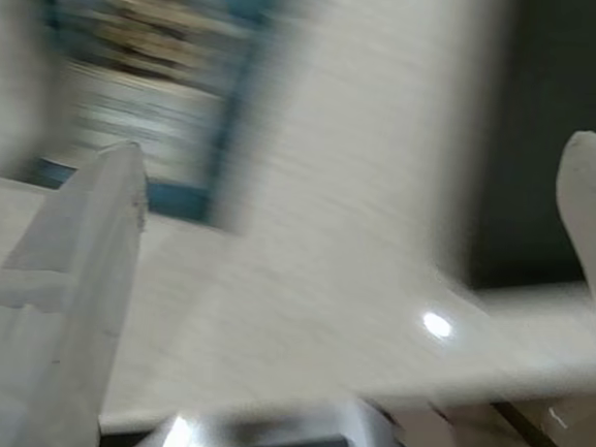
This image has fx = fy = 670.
Camera-to-point at (x=29, y=119) range? Tell me briefly.
=> It's 190 millimetres away.
Do you think the dark teal sachet located at (x=157, y=46) or the point at (x=312, y=390) is closer to the camera? Tell me briefly.
=> The dark teal sachet located at (x=157, y=46) sits closer.
What is the Euclidean distance between the point at (x=29, y=119) and the dark teal sachet located at (x=157, y=46)? Tell me briefly.
=> roughly 43 millimetres
What's farther from the viewpoint: the point at (x=498, y=120) or the point at (x=230, y=94)? Tell me briefly.
=> The point at (x=498, y=120), it's more distant.
